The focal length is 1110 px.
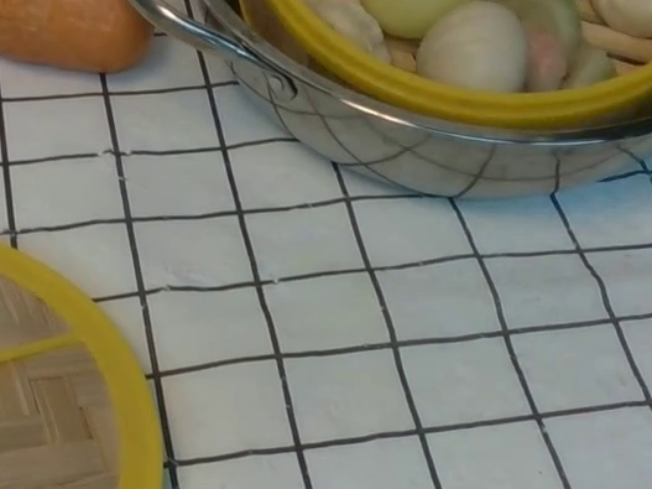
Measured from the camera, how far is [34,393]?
375mm

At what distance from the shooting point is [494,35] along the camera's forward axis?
0.468 m

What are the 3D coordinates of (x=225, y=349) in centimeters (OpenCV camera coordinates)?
(-3.8, 4.0, 42.5)

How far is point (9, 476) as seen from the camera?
35.1cm

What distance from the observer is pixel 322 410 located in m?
0.413

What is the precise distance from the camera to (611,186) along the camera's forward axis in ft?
1.686

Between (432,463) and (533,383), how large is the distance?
58 mm

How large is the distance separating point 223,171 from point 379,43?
85 mm

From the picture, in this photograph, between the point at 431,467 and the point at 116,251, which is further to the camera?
the point at 116,251

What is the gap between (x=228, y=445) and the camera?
1.306 ft

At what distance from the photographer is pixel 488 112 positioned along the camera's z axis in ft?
1.438

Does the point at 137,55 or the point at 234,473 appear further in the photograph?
the point at 137,55

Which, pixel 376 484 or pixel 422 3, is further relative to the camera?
pixel 422 3

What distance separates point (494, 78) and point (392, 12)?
0.060 m

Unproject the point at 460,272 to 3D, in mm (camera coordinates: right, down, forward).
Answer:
(56, 12, 467)

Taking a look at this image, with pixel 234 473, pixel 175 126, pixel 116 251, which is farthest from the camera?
pixel 175 126

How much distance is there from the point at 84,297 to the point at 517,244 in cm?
18.6

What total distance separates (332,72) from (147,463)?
0.177 m

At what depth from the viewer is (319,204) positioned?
48.1 cm

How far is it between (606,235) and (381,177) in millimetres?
103

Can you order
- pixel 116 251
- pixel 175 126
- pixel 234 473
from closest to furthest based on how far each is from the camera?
pixel 234 473 → pixel 116 251 → pixel 175 126

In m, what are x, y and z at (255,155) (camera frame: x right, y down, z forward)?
(-0.031, -0.039, 0.495)

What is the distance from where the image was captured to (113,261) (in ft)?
1.463
